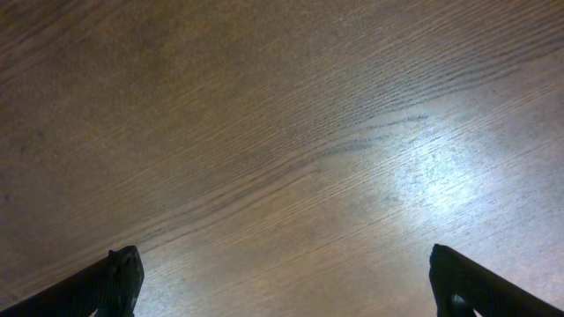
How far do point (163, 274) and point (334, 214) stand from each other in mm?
170

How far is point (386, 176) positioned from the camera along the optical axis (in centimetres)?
24.7

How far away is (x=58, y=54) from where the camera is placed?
0.194 meters

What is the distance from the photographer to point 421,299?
304 mm

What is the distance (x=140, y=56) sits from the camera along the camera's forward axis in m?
0.199

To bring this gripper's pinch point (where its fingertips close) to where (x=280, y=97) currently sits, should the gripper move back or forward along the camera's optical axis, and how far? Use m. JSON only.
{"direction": "forward", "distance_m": 0.121}

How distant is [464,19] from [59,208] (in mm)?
349

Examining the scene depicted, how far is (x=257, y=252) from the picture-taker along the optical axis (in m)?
0.266

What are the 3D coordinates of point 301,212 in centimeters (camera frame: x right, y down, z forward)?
(2.0, 4.9, 25.4)

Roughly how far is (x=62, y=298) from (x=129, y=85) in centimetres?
17.5

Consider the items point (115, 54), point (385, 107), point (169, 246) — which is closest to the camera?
point (115, 54)

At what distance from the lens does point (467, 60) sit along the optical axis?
0.707 ft

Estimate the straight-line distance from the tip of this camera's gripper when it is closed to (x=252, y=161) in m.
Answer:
0.144

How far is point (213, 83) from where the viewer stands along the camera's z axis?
209mm

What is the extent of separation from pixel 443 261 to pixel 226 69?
177 mm

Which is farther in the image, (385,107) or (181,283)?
(181,283)

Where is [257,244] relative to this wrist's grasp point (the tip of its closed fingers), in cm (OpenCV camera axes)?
(-2.0, 4.5, 16.8)

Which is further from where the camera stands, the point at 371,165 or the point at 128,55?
the point at 371,165

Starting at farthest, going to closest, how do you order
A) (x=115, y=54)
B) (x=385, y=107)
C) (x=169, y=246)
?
1. (x=169, y=246)
2. (x=385, y=107)
3. (x=115, y=54)

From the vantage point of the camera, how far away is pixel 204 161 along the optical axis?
0.756 feet

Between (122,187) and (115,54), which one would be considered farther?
(122,187)

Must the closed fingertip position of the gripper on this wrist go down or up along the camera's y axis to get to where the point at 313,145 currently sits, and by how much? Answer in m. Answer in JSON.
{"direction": "up", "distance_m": 0.044}

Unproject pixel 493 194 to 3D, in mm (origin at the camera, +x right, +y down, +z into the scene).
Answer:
(198, 34, 261)

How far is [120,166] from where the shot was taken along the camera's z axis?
22.7cm

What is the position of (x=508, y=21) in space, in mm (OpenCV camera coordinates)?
(168, -99, 207)

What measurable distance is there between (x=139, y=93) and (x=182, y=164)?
0.202 feet

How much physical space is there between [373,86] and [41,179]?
271 mm
